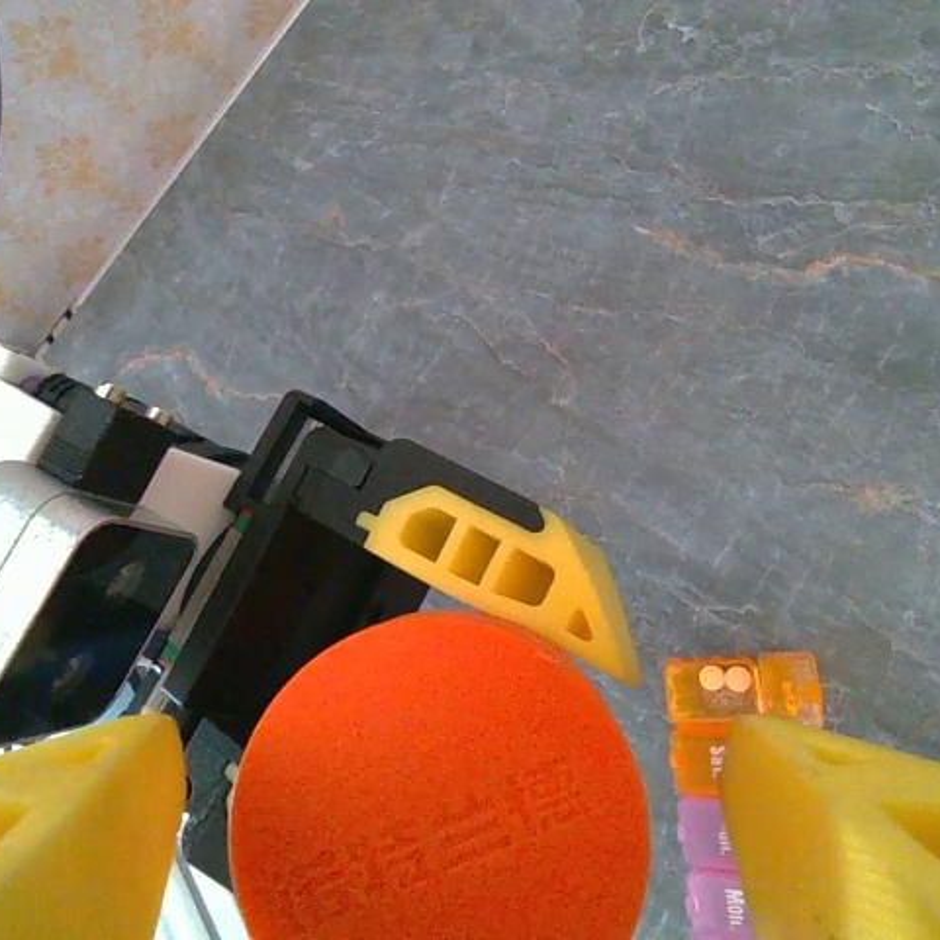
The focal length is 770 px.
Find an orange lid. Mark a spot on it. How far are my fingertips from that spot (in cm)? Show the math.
Where the fingertips would meet: at (453, 751), depth ~ 9.3 cm
Orange lid: at (439, 784), depth ~ 8.7 cm
Forward = object depth - fingertip depth = 8.7 - 9.3 = -0.6 cm
Right of the fingertips ~ -0.2 cm
Down from the fingertips ~ 0.1 cm
Straight-line distance = sqrt(forward**2 + right**2 + down**2) = sqrt((-0.6)**2 + (-0.2)**2 + 0.1**2) = 0.6 cm
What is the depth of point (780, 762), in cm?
7.9
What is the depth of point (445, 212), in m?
0.482
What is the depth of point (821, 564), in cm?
33.9
